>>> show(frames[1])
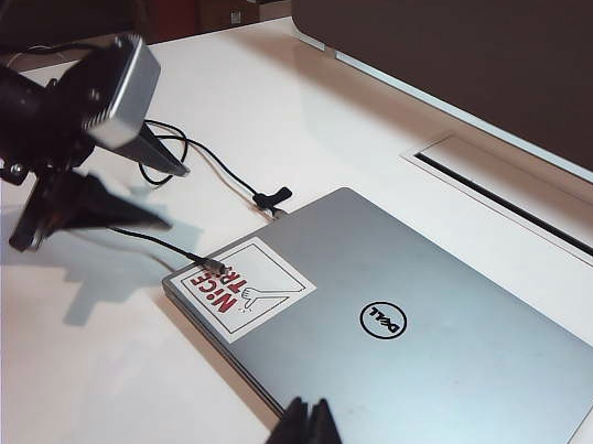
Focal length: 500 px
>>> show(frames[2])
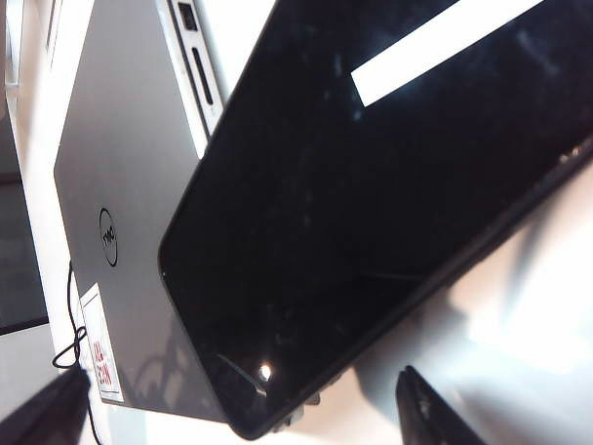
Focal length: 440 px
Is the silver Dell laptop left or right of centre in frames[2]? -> Left
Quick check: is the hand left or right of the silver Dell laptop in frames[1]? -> Left
